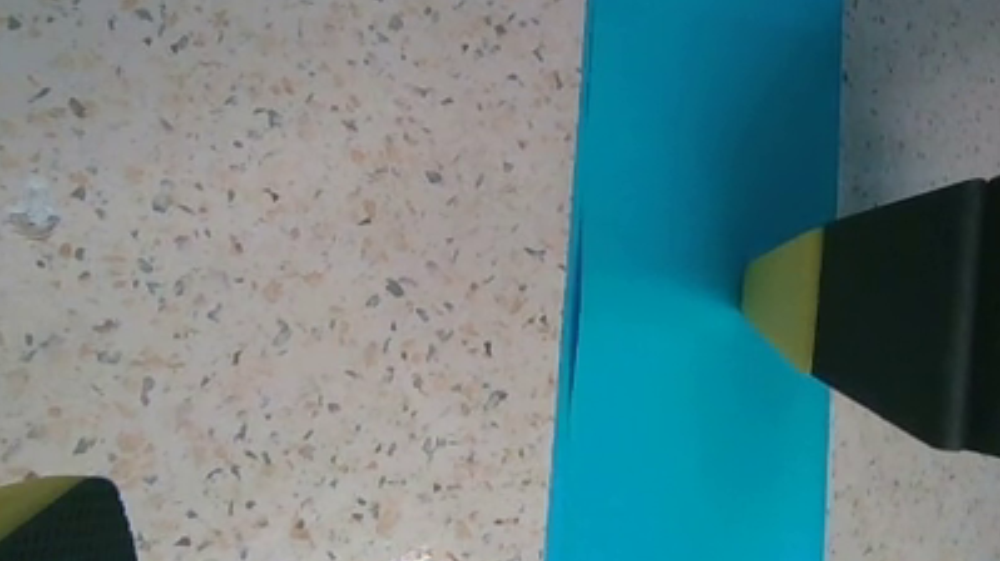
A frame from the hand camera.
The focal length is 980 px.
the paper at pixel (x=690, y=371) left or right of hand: right
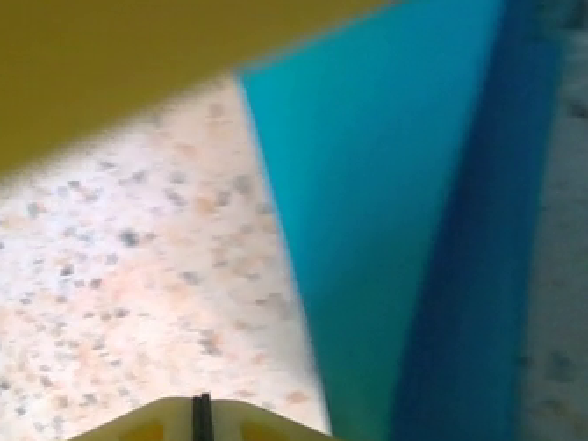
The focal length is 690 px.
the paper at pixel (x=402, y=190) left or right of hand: right
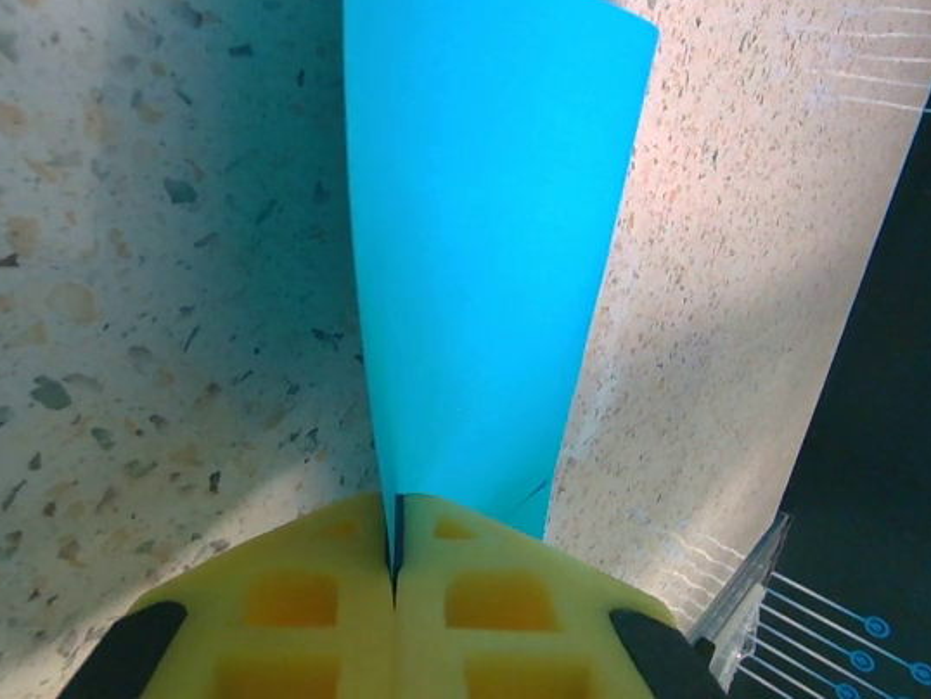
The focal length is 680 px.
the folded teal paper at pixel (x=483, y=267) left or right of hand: right
